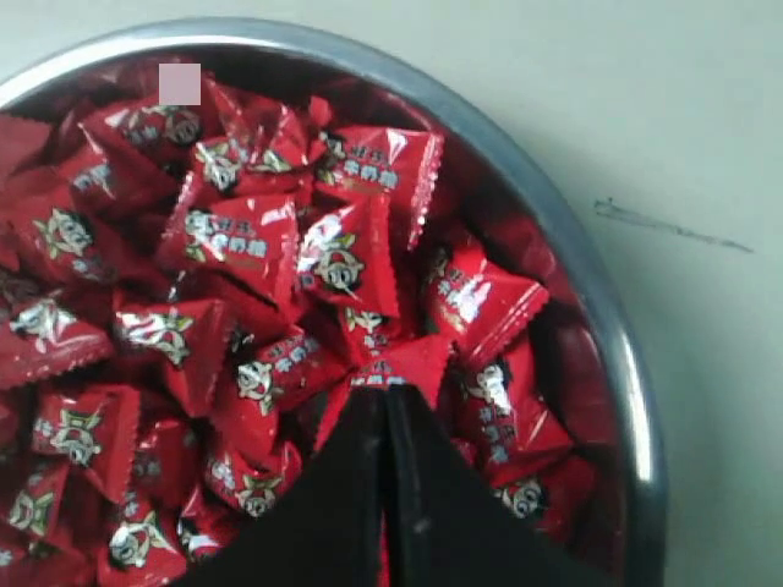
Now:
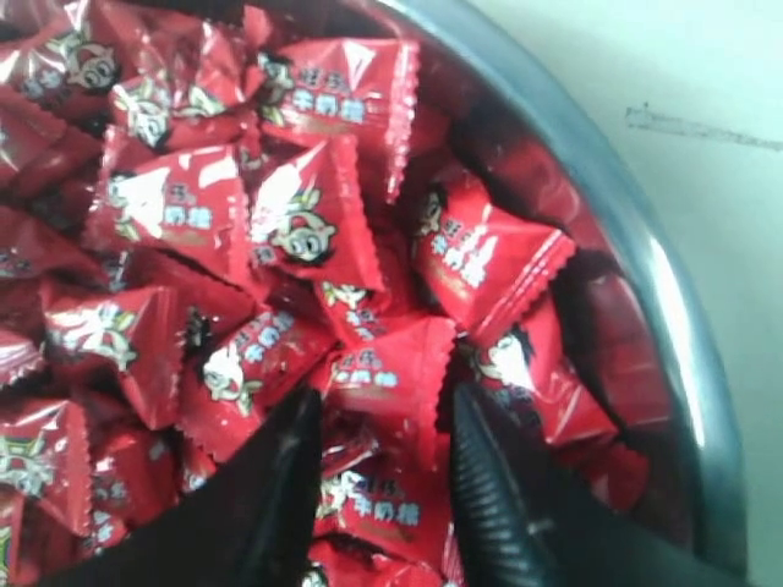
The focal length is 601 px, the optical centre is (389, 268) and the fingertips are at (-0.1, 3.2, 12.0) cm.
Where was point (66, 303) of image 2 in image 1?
[135, 307]
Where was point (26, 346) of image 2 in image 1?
[99, 337]
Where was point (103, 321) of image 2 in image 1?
[167, 322]
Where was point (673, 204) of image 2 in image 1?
[625, 276]
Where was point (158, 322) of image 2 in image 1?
[210, 328]
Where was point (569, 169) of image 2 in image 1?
[548, 237]
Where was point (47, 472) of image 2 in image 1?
[97, 445]
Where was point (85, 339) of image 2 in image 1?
[149, 335]
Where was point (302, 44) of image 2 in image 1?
[355, 128]
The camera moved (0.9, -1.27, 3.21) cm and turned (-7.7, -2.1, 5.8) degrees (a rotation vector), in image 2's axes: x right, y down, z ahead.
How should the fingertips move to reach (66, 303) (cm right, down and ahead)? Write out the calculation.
Same point in image 1: (135, 307)
Lens distortion: small
Corrected for the turn = (135, 307) rotated by (7.7, 2.1, -5.8) degrees = (162, 250)
Parallax in x = 162 - 66 = 96 px
Pixels from centre = 162 - 389 = -227 px
Depth = (focal length * move right - pixels from centre * move ahead) / parallax = (601 * 0.9 - (-227) * 3.21) / 96 = (540.9 - (-728.67)) / 96 = 1269.57 / 96 = 13.2 cm
Right of the camera = (x - centre x) * depth / focal length = (66 - 389) * 13.2 / 601 = -7.1 cm
Down from the camera = (y - centre y) * depth / focal length = (303 - 268) * 13.2 / 601 = 0.8 cm
Offset = (right, down, depth) - fingertips = (-7.1, 0.8, 13.2) - (-0.1, 3.2, 12.0) = (-7.0, -2.4, 1.2) cm
Between the fingers? no
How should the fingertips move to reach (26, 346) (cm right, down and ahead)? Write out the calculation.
Same point in image 1: (99, 337)
Lens distortion: small
Corrected for the turn = (99, 337) rotated by (7.7, 2.1, -5.8) degrees = (132, 283)
Parallax in x = 132 - 26 = 106 px
Pixels from centre = 132 - 389 = -257 px
Depth = (focal length * move right - pixels from centre * move ahead) / parallax = (601 * 0.9 - (-257) * 3.21) / 106 = (540.9 - (-824.97)) / 106 = 1365.87 / 106 = 12.9 cm
Right of the camera = (x - centre x) * depth / focal length = (26 - 389) * 12.9 / 601 = -7.8 cm
Down from the camera = (y - centre y) * depth / focal length = (346 - 268) * 12.9 / 601 = 1.7 cm
Offset = (right, down, depth) - fingertips = (-7.8, 1.7, 12.9) - (-0.1, 3.2, 12.0) = (-7.7, -1.5, 0.9) cm
Between the fingers? no
